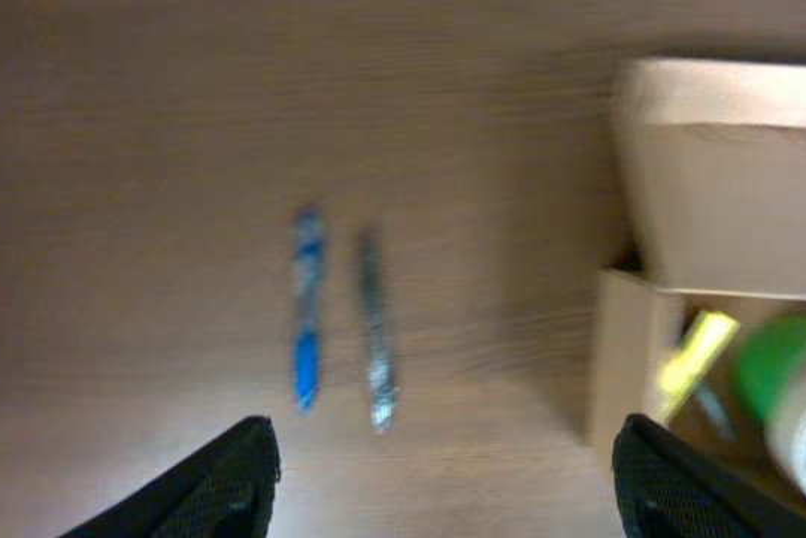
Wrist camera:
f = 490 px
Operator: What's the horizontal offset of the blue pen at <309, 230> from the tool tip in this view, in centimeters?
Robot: Roughly 10.2 centimeters left for the blue pen at <309, 230>.
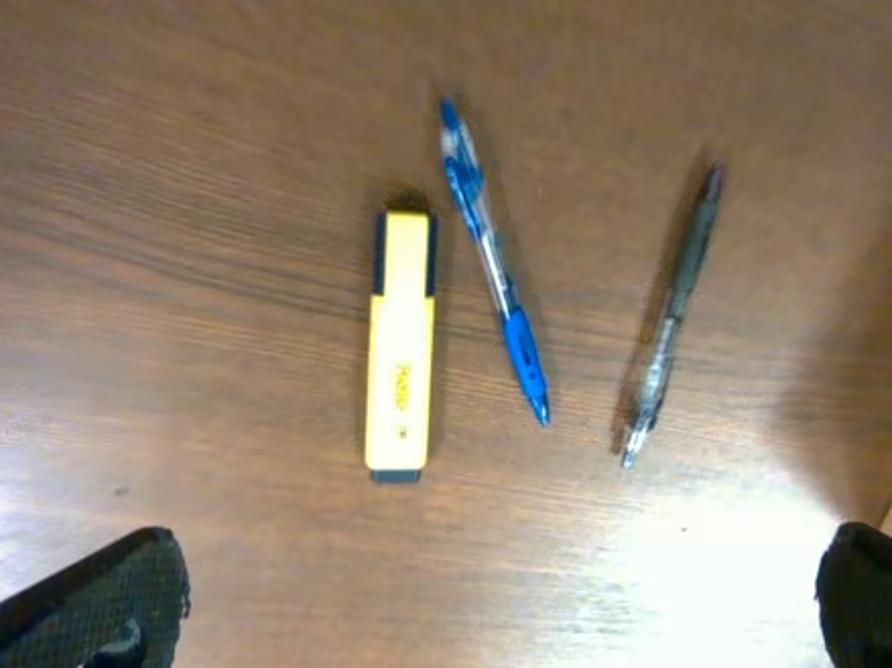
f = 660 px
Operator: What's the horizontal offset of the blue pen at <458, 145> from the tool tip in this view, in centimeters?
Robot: Roughly 2.1 centimeters left for the blue pen at <458, 145>.
